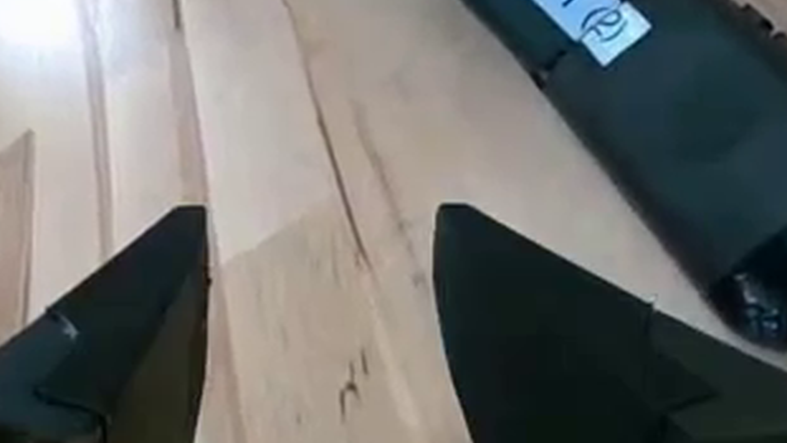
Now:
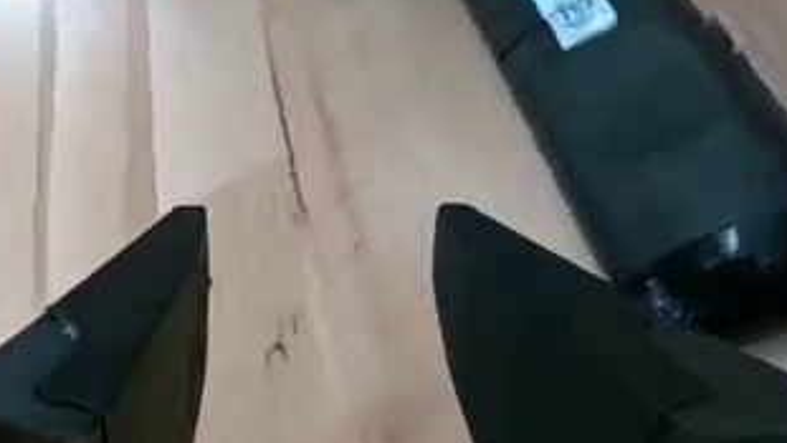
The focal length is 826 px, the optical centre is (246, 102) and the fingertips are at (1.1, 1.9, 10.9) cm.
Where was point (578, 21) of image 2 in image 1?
[611, 35]
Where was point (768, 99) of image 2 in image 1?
out of view
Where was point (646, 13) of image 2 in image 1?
[677, 14]
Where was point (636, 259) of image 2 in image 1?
[726, 256]
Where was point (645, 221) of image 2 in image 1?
[723, 218]
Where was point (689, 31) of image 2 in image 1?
[724, 23]
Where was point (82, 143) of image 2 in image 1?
[140, 199]
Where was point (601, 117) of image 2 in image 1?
[650, 123]
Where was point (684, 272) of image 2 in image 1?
[777, 262]
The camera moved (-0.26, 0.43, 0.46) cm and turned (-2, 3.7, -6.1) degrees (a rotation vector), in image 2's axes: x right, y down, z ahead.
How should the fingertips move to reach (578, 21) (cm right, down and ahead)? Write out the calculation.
In image 1: (611, 35)
Lens distortion: small
Without the rotation = (611, 35) rotated by (2, -3.7, 6.1) degrees = (556, 44)
Disparity in y = 44 - 21 = 23 px
Pixels from centre = 44 - 102 = -58 px
Depth = (focal length · move down - pixels from centre · move ahead) / disparity = (826 · 0.43 - (-58) · 0.46) / 23 = (355.18 - (-26.68)) / 23 = 381.86 / 23 = 16.6 cm
Right of the camera = (x - centre x) · depth / focal length = (578 - 246) · 16.6 / 826 = 6.7 cm
Down from the camera = (y - centre y) · depth / focal length = (21 - 102) · 16.6 / 826 = -1.6 cm
From the fingertips = (right, down, depth) - fingertips = (6.7, -1.6, 16.6) - (1.1, 1.9, 10.9) = (5.6, -3.5, 5.7) cm
Between the fingers? no
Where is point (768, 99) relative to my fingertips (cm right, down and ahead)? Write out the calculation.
In image 1: out of view, so can't triangulate
Estimated depth ≈ 14.2 cm
Right of the camera = (x - centre x) · depth / focal length = (768 - 246) · 14.2 / 826 = 9.0 cm
Down from the camera = (y - centre y) · depth / focal length = (99 - 102) · 14.2 / 826 = -0.1 cm
From the fingertips = (right, down, depth) - fingertips = (9.0, -0.1, 14.2) - (1.1, 1.9, 10.9) = (7.9, -2.0, 3.3) cm
Between the fingers? no
